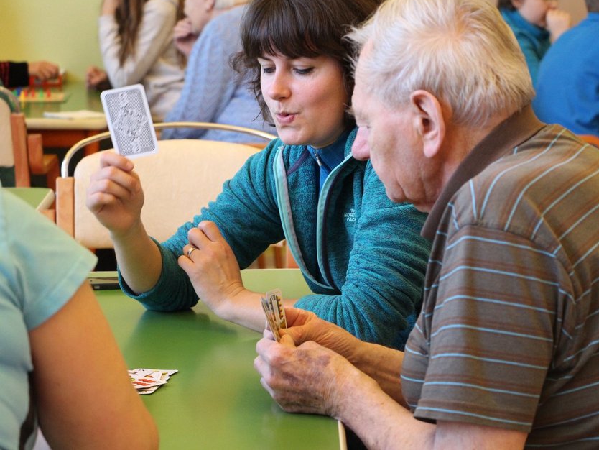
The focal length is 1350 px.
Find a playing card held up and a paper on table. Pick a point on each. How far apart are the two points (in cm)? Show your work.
Playing card held up: pixel (129, 121), depth ~ 184.6 cm
Paper on table: pixel (75, 114), depth ~ 374.9 cm
Difference across the image ~ 48.7 cm
Depth difference = 374.9 - 184.6 = 190.3 cm
Total distance = sqrt(difference across the image**2 + depth difference**2) = sqrt(48.7**2 + 190.3**2) = 196.4 cm
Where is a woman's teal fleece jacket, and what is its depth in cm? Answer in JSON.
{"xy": [321, 240], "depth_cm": 189.8}
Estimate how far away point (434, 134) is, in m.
1.481
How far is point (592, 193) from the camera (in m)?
1.417
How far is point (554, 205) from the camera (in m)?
1.380
